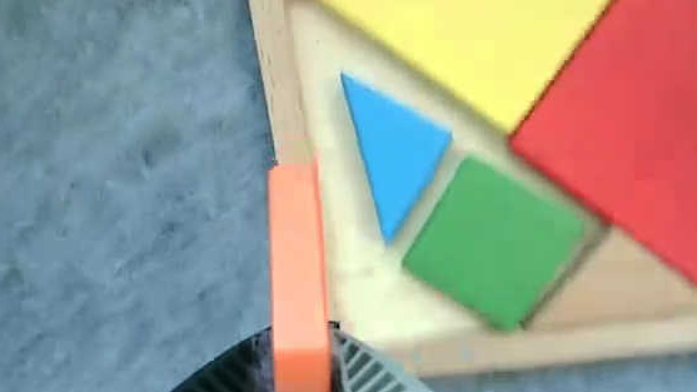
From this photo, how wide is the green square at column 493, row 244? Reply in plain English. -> 0.037 m
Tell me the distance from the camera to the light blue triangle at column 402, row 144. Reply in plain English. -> Its depth is about 0.155 m.
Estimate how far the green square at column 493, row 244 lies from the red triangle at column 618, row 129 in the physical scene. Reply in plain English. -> They're about 0.042 m apart.
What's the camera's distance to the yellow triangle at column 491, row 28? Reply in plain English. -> 0.146 m, roughly.
